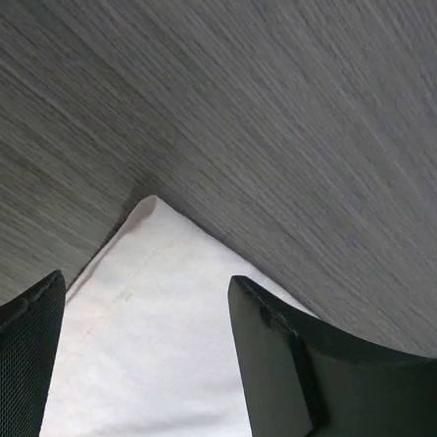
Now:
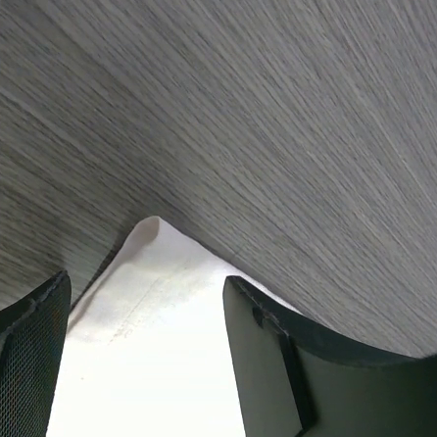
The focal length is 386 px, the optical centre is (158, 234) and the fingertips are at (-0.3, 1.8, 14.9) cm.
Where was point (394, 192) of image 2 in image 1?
[383, 188]
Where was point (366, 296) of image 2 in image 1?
[356, 285]
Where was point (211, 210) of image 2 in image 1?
[205, 194]
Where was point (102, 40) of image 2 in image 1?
[113, 48]
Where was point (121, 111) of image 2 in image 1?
[128, 106]
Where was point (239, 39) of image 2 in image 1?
[232, 47]
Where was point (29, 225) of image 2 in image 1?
[49, 198]
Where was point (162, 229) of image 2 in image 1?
[159, 206]
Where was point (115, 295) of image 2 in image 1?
[117, 261]
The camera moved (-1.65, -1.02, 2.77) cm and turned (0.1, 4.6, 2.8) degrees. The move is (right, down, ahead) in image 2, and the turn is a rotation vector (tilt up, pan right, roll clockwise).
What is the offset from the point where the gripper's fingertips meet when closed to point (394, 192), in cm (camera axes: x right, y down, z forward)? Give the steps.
Same point in image 1: (383, 188)
Lens distortion: small
Without the rotation = (383, 188) rotated by (-0.1, -4.6, -2.8) degrees = (341, 181)
Shift in x = 341 - 394 = -53 px
Pixels from centre = 341 - 158 = 183 px
Depth = (focal length · move right - pixels from centre · move ahead) / shift = (386 · (-1.65) - 183 · 2.77) / (-53) = (-636.9 - 506.91) / (-53) = -1143.81 / (-53) = 21.6 cm
Right of the camera ≈ 13.4 cm
Down from the camera ≈ -2.4 cm
Offset = (right, down, depth) - fingertips = (13.4, -2.4, 21.6) - (-0.3, 1.8, 14.9) = (13.7, -4.2, 6.7) cm
Between the fingers? no
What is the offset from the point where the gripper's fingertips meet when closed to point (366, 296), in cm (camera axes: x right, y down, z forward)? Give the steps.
Same point in image 1: (356, 285)
Lens distortion: small
Without the rotation = (356, 285) rotated by (-0.1, -4.6, -2.8) degrees = (321, 275)
Shift in x = 321 - 366 = -45 px
Pixels from centre = 321 - 158 = 163 px
Depth = (focal length · move right - pixels from centre · move ahead) / shift = (386 · (-1.65) - 163 · 2.77) / (-45) = (-636.9 - 451.51) / (-45) = -1088.41 / (-45) = 24.2 cm
Right of the camera ≈ 13.2 cm
Down from the camera ≈ 3.9 cm
Offset = (right, down, depth) - fingertips = (13.2, 3.9, 24.2) - (-0.3, 1.8, 14.9) = (13.5, 2.1, 9.3) cm
Between the fingers? no
